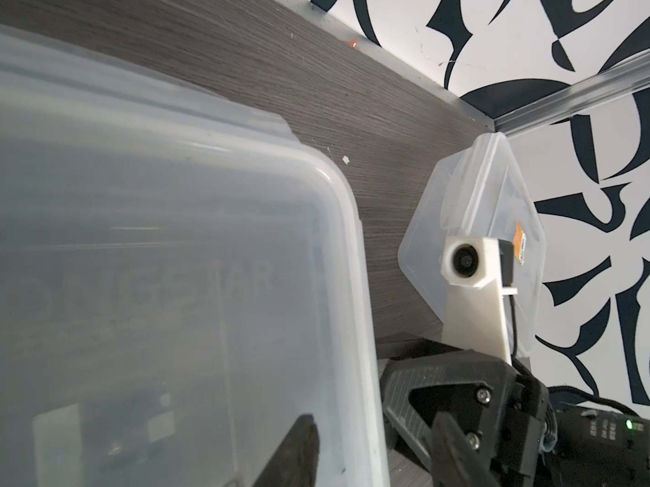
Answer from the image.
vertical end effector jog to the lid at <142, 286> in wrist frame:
6 mm up
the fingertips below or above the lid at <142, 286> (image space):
below
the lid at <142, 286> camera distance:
155 mm
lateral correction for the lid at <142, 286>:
left
